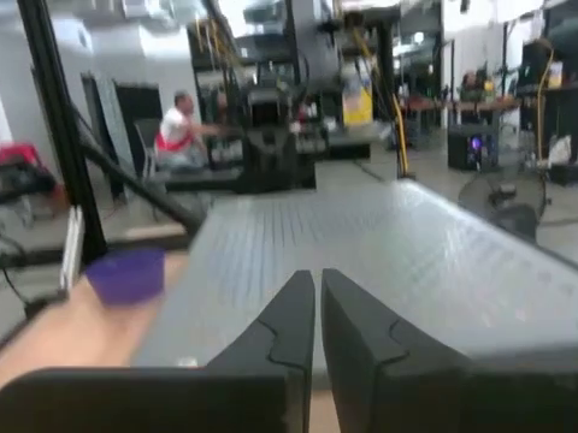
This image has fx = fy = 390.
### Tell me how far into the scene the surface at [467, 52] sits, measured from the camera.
5308 mm.

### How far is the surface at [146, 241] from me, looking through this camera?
787 mm.

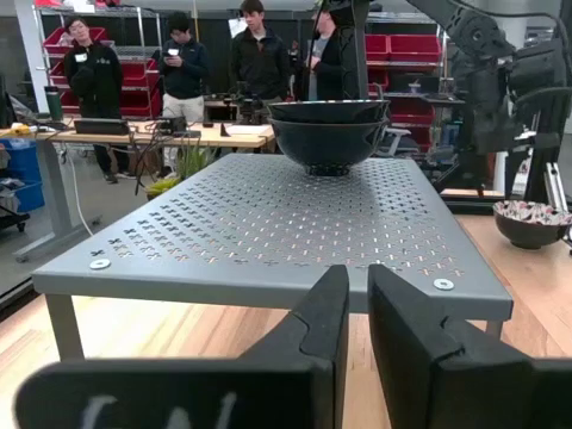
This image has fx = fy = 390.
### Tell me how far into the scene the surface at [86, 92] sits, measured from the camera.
2524 mm.

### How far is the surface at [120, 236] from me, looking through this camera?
236 mm.

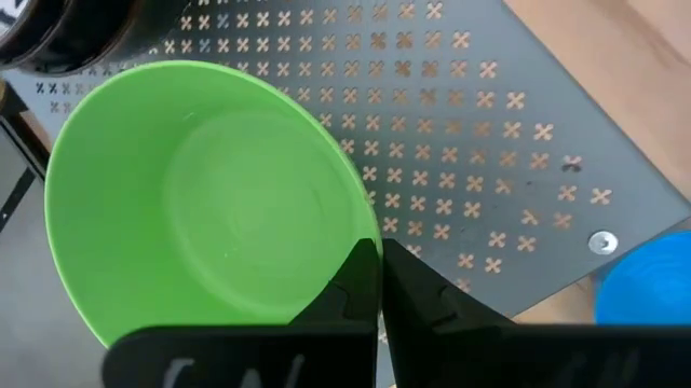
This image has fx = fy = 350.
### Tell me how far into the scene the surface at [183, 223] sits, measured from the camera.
154 mm.

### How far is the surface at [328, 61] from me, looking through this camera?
157 mm.

